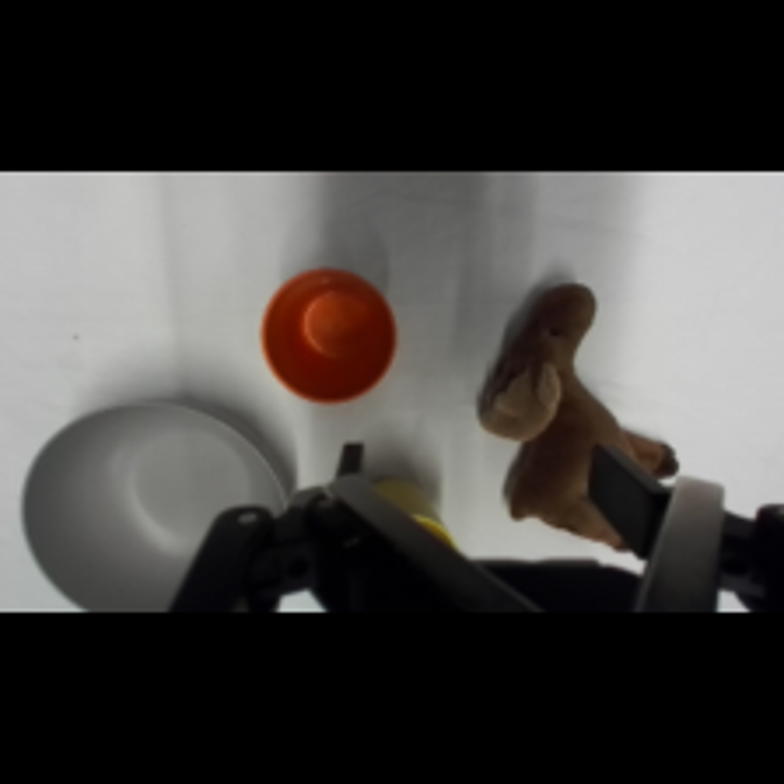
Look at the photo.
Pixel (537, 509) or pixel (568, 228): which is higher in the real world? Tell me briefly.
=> It's pixel (537, 509).
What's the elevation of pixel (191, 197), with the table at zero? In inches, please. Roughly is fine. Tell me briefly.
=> It's 0 inches up.
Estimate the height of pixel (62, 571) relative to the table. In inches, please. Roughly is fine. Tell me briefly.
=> It's 2 inches up.
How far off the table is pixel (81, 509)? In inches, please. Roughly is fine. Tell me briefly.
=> It's 1 inch up.
